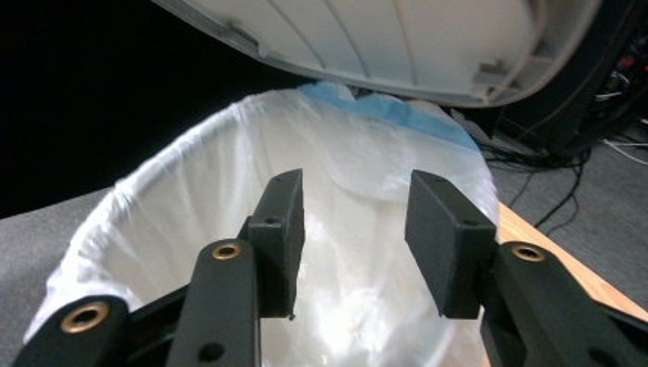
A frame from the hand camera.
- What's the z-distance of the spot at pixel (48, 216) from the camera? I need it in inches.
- 50.9 in
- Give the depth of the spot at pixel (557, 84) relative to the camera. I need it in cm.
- 122.4 cm
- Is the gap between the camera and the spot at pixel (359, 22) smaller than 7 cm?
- no
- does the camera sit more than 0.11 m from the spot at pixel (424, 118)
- yes
